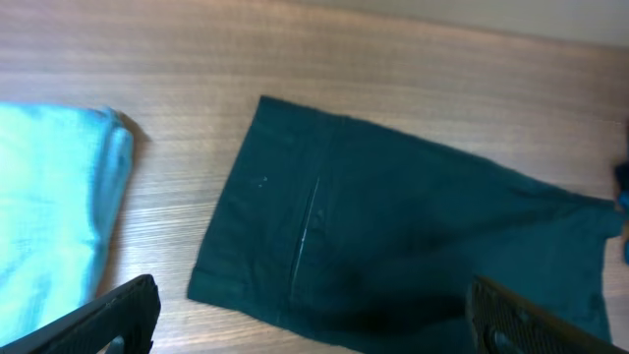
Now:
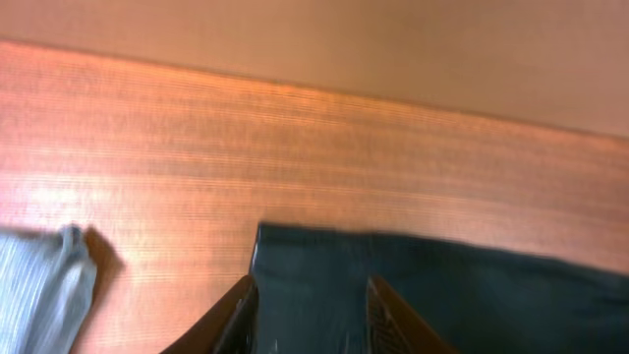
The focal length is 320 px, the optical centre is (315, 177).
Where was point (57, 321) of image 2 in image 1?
[112, 168]
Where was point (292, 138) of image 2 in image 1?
[269, 43]
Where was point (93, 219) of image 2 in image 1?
[122, 107]
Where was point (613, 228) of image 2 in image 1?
[529, 110]
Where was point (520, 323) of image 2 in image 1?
[452, 178]
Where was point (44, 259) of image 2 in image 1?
[98, 122]
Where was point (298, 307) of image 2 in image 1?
[283, 166]
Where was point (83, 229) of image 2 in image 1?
[117, 112]
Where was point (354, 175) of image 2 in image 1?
[320, 71]
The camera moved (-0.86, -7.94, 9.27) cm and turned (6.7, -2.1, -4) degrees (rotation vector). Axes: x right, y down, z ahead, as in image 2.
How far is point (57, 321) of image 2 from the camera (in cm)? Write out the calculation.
In image 1: (112, 168)
Lens distortion: small
With the camera's turn undone = (112, 168) rotated by (-6.7, 2.1, 4) degrees = (128, 192)
Parallax in y = 192 − 321 = -129 px
Pixels from centre = 192 − 177 = 15 px
Depth = (focal length × move down − pixels from centre × move ahead) / parallax = (320 × (-7.94) − 15 × 9.27) / (-129) = (-2540.8 − 139.05) / (-129) = -2679.85 / (-129) = 20.8 cm
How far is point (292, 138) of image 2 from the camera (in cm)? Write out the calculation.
In image 1: (269, 43)
Lens distortion: small
With the camera's turn undone = (269, 43) rotated by (-6.7, 2.1, 4) degrees = (290, 83)
Parallax in y = 83 − 138 = -55 px
Pixels from centre = 83 − 177 = -94 px
Depth = (focal length × move down − pixels from centre × move ahead) / parallax = (320 × (-7.94) − (-94) × 9.27) / (-55) = (-2540.8 − (-871.38)) / (-55) = -1669.42 / (-55) = 30.4 cm
